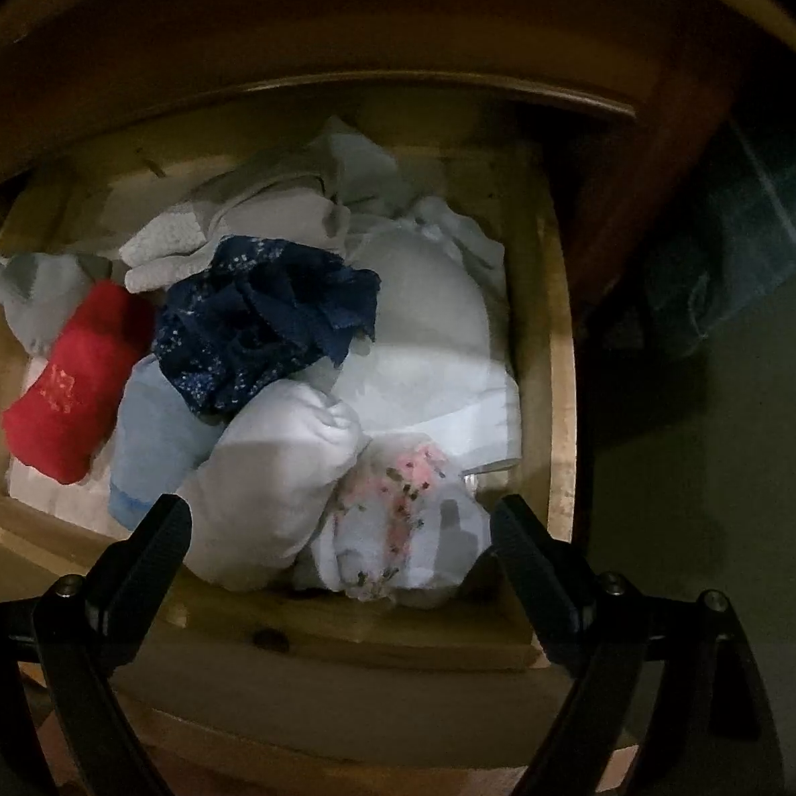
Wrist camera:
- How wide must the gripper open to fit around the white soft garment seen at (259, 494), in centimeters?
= 5.2
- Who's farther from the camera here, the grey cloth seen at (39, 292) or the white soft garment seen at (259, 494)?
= grey cloth
